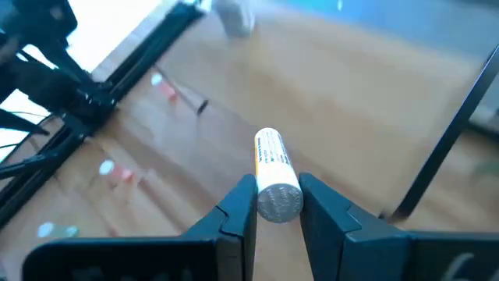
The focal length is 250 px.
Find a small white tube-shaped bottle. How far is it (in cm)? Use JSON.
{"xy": [274, 176], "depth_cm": 9.3}
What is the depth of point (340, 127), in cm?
29.0
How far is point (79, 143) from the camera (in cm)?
61.3
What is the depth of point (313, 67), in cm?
33.6
